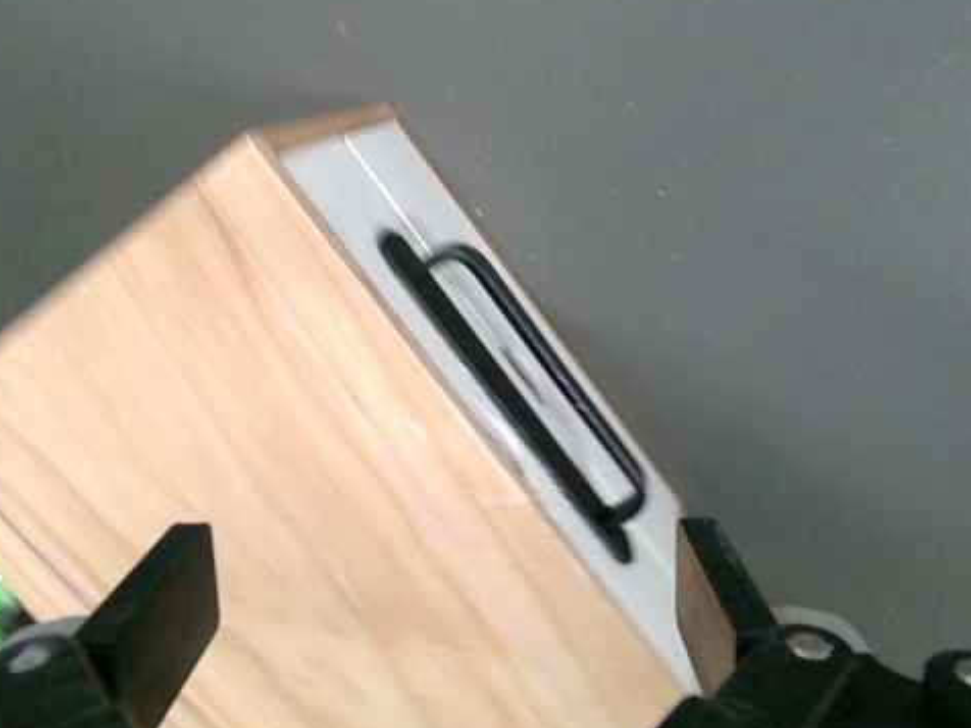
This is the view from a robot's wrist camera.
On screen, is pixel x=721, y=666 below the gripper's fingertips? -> Yes.
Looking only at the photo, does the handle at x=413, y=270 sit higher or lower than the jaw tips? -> In the photo, the handle at x=413, y=270 appears higher than the jaw tips.
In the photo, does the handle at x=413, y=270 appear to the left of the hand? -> yes
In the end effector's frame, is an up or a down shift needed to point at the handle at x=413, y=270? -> You'd move up.
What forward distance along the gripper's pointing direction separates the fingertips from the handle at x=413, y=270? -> About 21.4 cm along the axis.
